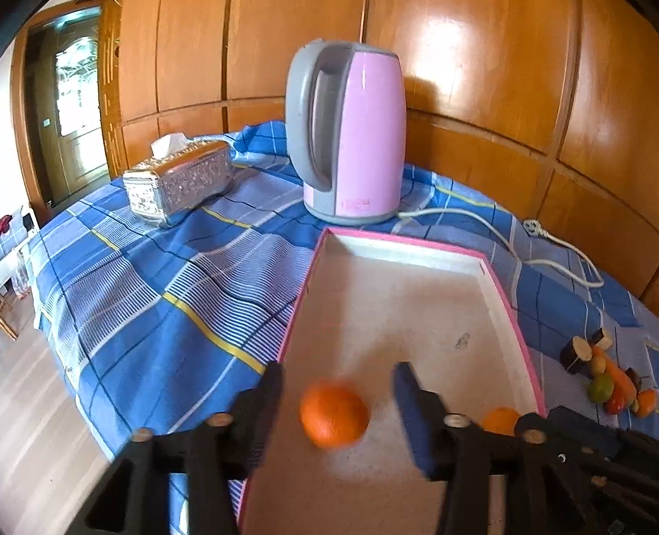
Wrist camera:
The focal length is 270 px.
From where the picture was taken, the blue checked cloth at [152, 306] is about 9.4 in away.
A straight line from the pink kettle at [350, 141] to the silver tissue box at [179, 188] would be 10.3 in long.
Along the camera's viewing axis, the silver tissue box at [179, 188] is 14.2 in out.
Between the blurred orange at [335, 415] and the pink-rimmed tray at [410, 306], the lens is nearest to the blurred orange.
Pixel [172, 377] and the blurred orange at [335, 415] sit about 5.1 in from each other.
Pixel [309, 343] appears at a camera distance of 8.0 in.
The pink kettle at [350, 141] sits 11.8 in from the camera.
